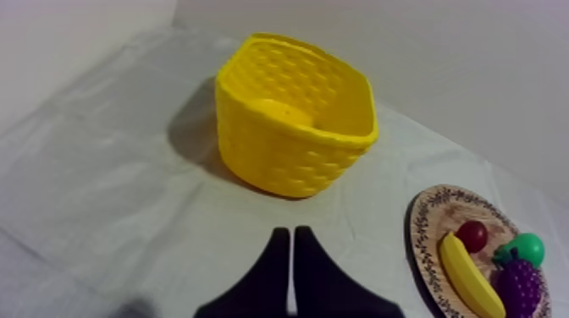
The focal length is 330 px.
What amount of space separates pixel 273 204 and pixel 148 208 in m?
0.15

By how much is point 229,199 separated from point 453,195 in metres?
0.37

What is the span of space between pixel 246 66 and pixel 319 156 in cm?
20.5

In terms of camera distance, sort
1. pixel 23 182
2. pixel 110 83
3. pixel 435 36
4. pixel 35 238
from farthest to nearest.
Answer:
1. pixel 435 36
2. pixel 110 83
3. pixel 23 182
4. pixel 35 238

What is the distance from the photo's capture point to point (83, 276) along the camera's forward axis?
0.819 ft

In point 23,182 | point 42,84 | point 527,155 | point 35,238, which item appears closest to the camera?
point 35,238

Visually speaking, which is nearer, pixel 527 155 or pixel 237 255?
pixel 237 255

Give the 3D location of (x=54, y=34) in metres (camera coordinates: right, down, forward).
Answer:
(-0.337, -0.188, 0.367)

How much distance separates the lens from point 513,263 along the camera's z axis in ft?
1.27

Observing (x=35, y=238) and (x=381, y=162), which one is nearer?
(x=35, y=238)

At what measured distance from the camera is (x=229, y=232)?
0.34 meters

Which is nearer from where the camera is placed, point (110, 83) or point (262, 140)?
point (262, 140)

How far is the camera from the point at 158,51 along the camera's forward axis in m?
0.57

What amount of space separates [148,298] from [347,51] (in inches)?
22.22

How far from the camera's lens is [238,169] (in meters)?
0.38

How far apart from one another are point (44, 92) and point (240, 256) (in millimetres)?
377

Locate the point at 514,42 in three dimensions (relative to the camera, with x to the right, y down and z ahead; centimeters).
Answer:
(47.2, -24.5, 51.6)

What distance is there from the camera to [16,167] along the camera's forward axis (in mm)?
298

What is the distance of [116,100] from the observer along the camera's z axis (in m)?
0.44

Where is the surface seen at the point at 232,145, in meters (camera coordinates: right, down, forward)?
(-0.058, -0.018, 0.363)

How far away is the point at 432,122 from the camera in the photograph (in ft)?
2.19

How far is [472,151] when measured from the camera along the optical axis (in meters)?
0.68

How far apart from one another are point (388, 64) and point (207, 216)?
477 millimetres
